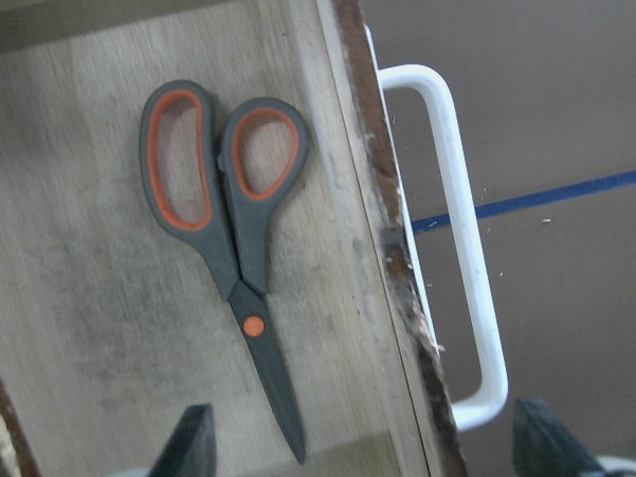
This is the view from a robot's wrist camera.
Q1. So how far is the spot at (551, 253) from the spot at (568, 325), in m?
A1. about 0.059 metres

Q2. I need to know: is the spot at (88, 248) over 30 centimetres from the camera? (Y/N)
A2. N

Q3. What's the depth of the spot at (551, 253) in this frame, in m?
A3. about 0.371 metres

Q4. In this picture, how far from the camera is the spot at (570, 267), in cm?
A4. about 37.3 centimetres

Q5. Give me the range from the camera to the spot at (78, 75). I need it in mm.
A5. about 225 millimetres

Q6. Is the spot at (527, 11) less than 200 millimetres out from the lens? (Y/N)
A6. N

